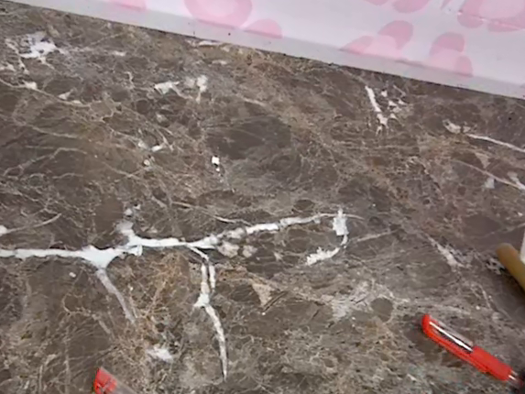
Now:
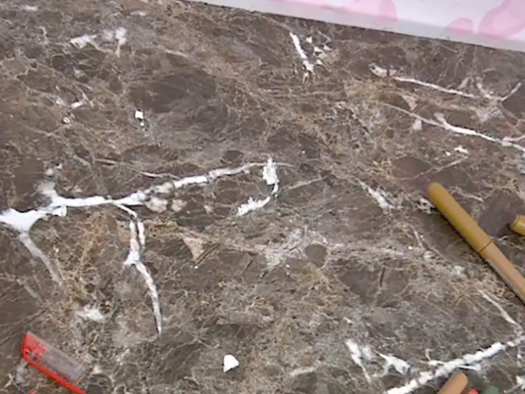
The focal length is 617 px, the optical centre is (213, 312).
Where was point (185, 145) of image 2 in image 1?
[258, 192]
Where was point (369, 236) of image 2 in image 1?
[436, 294]
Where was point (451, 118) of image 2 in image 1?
[524, 178]
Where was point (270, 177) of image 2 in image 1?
[340, 228]
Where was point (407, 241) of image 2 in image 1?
[475, 301]
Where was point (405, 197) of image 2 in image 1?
[474, 256]
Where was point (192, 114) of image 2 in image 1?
[267, 162]
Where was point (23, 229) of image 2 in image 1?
[100, 266]
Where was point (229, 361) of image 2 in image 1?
out of view
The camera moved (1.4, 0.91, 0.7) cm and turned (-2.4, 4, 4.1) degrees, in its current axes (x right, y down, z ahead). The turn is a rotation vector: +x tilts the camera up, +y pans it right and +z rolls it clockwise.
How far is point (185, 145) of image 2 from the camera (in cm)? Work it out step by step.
Match in image 1: (258, 192)
Lens distortion: small, but non-square pixels can throw off triangulation
Depth ≈ 41.9 cm
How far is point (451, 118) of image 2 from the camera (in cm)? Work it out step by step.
Match in image 1: (524, 178)
Lens distortion: small, but non-square pixels can throw off triangulation
Depth ≈ 52.1 cm
